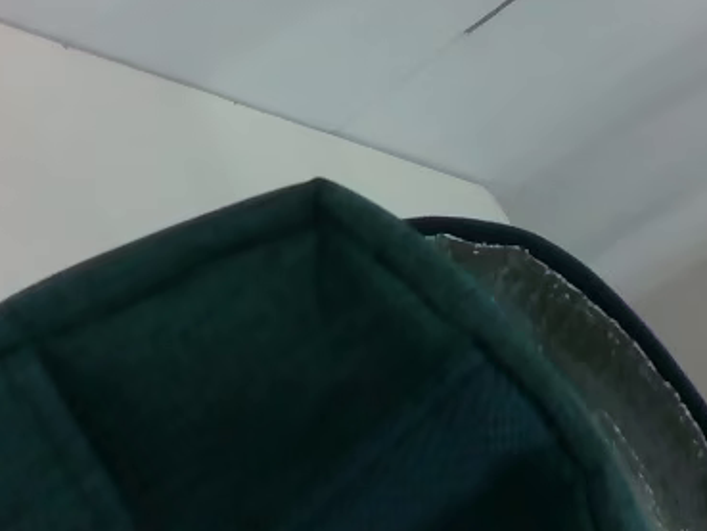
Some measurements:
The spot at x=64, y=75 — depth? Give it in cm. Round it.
The spot at x=64, y=75 sits about 48 cm away.
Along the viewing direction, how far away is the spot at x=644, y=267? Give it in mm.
Around 1438 mm.
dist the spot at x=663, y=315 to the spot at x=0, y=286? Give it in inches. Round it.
~52 in
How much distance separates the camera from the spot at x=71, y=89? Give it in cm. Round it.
About 48 cm.
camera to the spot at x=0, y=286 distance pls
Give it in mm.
Maybe 374 mm.
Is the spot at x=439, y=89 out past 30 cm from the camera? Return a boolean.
True
